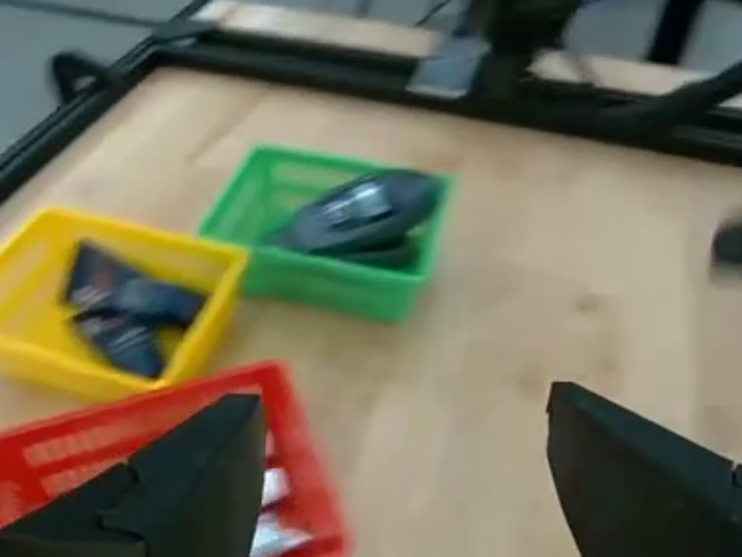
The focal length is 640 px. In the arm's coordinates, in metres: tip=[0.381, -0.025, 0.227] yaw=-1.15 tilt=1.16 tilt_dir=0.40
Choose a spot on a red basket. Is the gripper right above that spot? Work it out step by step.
Red basket: pixel (46, 455)
Spot straight below the gripper: below the image
Offset right in the image ≈ -0.153 m
Offset up in the image ≈ 0.107 m
Image right, in the arm's axes = (cos(yaw), sin(yaw)) = (cos(-1.15), sin(-1.15)) = (0.408, -0.913)
Image up, in the arm's axes = (-sin(yaw), cos(yaw)) = (0.913, 0.408)
Move = offset right × image right + offset up × image up = -0.153 × (0.408, -0.913) + 0.107 × (0.913, 0.408) = (0.035, 0.183) m
Goal = tip + move = (0.381, -0.025) + (0.035, 0.183) = (0.416, 0.158) m
Distance to move = √(0.035² + 0.183²) = 0.186 m
Lined up (within 0.02 m)? 0.186 ≥ 0.02, so no
